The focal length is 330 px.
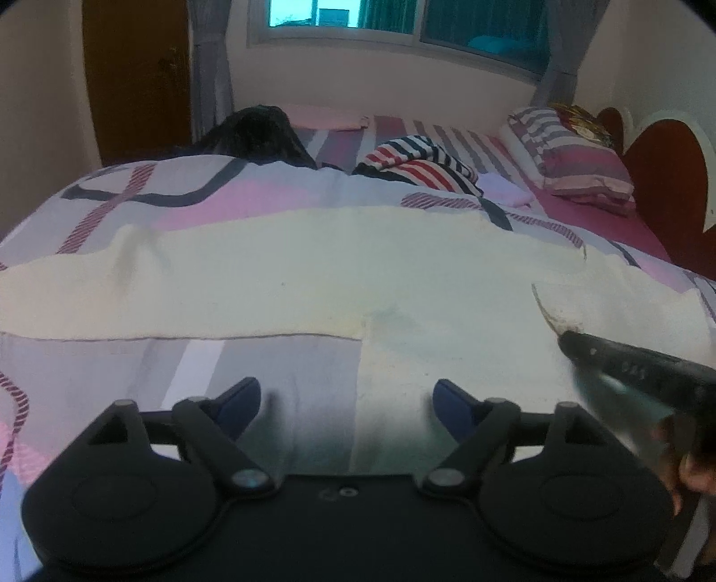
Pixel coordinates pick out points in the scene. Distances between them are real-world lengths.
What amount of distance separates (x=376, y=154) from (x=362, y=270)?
0.699m

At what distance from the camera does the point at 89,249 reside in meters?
0.238

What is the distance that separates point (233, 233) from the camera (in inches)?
10.80

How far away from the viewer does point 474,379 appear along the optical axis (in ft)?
0.660

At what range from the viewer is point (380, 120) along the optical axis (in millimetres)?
1496

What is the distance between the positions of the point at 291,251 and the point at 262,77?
1702 mm

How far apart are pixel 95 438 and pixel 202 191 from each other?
1.034 feet

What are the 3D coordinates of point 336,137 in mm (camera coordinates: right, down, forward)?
(-58, -684, 1260)

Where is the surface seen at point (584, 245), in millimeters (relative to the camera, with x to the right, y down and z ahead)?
(294, -73, 339)

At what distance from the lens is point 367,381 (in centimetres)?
19.3

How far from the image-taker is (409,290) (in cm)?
25.1

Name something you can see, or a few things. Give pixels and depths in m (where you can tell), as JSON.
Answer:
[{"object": "small lavender cloth", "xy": [501, 188], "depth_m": 0.976}, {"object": "patterned bed cover", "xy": [179, 197], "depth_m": 0.310}, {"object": "cream garment", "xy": [291, 278], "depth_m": 0.245}, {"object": "striped pillow", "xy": [573, 157], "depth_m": 1.035}, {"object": "black garment", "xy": [260, 134], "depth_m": 0.669}, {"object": "headboard", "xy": [662, 179]}]

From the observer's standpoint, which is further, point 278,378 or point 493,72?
point 493,72

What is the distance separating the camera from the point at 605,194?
3.387 ft

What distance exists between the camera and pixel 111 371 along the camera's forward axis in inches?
6.69

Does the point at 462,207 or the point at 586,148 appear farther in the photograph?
the point at 586,148

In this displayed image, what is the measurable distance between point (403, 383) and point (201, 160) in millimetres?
366

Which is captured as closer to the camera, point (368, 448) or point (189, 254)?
point (368, 448)
